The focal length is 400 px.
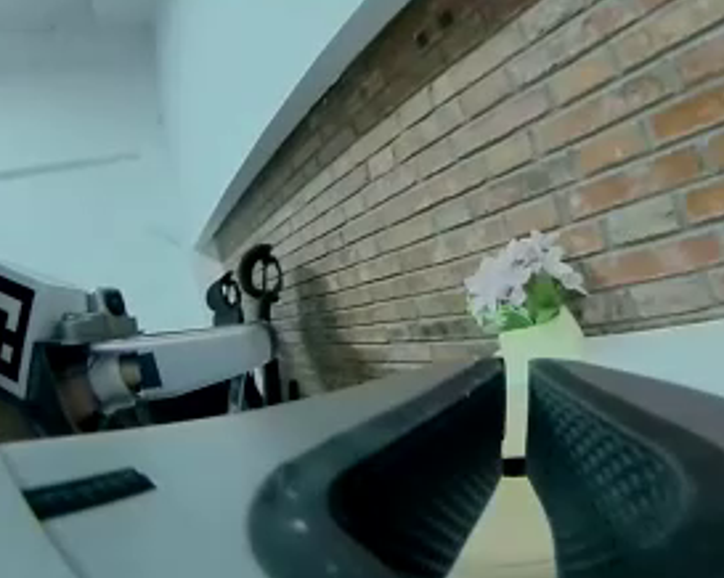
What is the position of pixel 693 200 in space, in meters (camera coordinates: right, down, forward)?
(0.419, -0.093, 0.387)

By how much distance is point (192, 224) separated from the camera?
2.558 m

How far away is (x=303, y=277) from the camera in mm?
1609

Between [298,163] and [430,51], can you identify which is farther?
[298,163]

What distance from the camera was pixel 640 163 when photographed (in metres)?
0.431

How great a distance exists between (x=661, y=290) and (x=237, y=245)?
219.8 centimetres

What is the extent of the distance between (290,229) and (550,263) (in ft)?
3.850

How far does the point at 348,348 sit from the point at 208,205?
1091 mm

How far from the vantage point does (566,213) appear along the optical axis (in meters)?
0.566

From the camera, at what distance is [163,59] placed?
2547 millimetres

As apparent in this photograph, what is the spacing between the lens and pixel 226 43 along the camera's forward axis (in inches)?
50.64

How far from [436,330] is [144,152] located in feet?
8.787

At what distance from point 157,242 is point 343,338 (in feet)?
6.201

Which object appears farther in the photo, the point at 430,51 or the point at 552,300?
the point at 430,51

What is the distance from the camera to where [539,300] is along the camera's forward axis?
0.543 m

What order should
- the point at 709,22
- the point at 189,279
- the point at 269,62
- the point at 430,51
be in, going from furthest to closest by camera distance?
the point at 189,279 > the point at 269,62 > the point at 430,51 > the point at 709,22

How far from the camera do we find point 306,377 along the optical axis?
2029 mm

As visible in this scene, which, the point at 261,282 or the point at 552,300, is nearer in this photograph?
the point at 552,300

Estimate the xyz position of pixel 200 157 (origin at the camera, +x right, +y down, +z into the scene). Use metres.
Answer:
(-0.821, -0.597, 1.957)

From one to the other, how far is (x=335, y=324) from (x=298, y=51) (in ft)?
3.013

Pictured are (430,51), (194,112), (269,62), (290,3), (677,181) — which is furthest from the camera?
(194,112)

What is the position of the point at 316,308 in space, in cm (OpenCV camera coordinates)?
(-16.9, 7.5, 159.5)

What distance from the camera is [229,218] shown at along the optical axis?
236.0 cm
